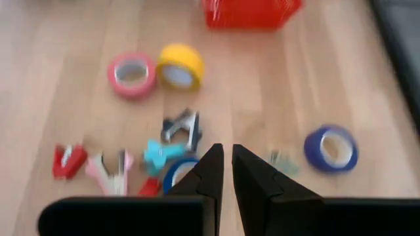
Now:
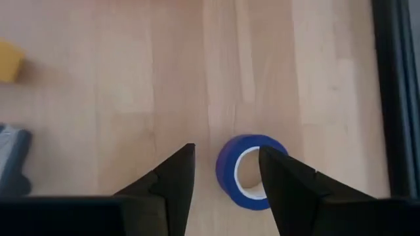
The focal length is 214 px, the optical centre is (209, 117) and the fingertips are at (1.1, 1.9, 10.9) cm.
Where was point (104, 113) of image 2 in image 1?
[235, 109]
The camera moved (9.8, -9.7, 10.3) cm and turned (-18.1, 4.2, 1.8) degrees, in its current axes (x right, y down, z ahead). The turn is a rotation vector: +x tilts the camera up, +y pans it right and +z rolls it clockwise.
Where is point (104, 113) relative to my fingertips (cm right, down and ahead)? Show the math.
Same point in image 1: (235, 109)
Lens distortion: small
Without the rotation = (235, 109) rotated by (18.1, -4.2, -1.8) degrees = (219, 38)
Disparity in x = 219 - 104 = 115 px
Pixels from centre = 219 - 209 = 10 px
Depth = (focal length × move right - pixels from centre × move ahead) / disparity = (214 × 9.8 - 10 × 10.3) / 115 = (2097.2 - 103) / 115 = 1994.2 / 115 = 17.3 cm
Right of the camera = (x - centre x) × depth / focal length = (104 - 209) × 17.3 / 214 = -8.5 cm
Down from the camera = (y - centre y) × depth / focal length = (113 - 117) × 17.3 / 214 = -0.3 cm
From the fingertips = (right, down, depth) - fingertips = (-8.5, -0.3, 17.3) - (1.1, 1.9, 10.9) = (-9.6, -2.2, 6.4) cm
Would closing now pinch that exact spot? no
